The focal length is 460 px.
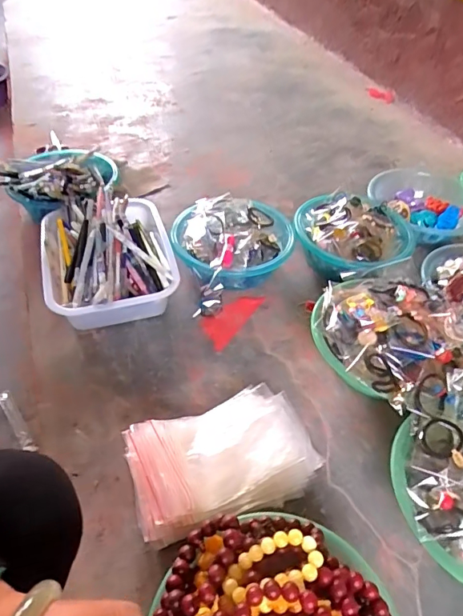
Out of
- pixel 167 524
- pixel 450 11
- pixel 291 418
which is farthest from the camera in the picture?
pixel 450 11

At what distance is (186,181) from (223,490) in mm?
792

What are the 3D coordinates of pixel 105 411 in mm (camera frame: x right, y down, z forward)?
(-181, 149, 660)

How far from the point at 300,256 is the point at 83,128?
82.8cm

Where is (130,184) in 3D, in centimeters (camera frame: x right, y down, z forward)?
(-23.0, -28.3, 105.3)

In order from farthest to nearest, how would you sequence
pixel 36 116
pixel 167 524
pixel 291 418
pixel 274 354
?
pixel 36 116
pixel 274 354
pixel 291 418
pixel 167 524

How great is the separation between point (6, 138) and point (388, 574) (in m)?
1.612

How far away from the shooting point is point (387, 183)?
3.350 feet

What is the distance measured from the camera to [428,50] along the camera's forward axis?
52.29 inches

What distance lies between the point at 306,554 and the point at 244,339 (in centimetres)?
38.5

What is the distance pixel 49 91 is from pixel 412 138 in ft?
3.683

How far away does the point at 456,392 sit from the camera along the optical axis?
0.605 m

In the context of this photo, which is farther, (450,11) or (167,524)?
(450,11)

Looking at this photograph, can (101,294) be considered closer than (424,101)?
Yes

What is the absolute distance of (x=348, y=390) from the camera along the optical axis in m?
0.711

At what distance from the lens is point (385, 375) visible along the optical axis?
623 mm

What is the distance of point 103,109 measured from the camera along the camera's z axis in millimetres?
1403

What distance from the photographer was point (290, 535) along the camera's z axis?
42.1cm

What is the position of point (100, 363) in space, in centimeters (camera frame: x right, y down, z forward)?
(-20.6, 8.8, 72.5)

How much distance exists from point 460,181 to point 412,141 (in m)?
0.310

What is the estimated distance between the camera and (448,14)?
1245 millimetres

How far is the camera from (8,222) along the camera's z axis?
1262mm

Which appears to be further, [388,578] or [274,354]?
[274,354]
